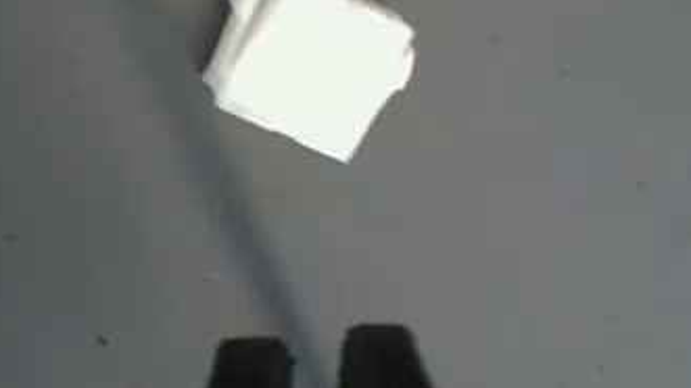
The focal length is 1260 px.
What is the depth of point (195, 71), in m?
0.20
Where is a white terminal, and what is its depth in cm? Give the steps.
Pixel: (312, 57)
Edge pixels: (226, 19), (386, 99)
Size in the image = √((386 - 226)² + (99 - 19)²) = 179 px
Physical size ≈ 2.9 cm
Distance = focal length · physical size / size in the image = 1260 · 2.9 / 179 = 20.4 cm
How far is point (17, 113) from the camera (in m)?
0.20
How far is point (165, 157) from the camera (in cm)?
20.6
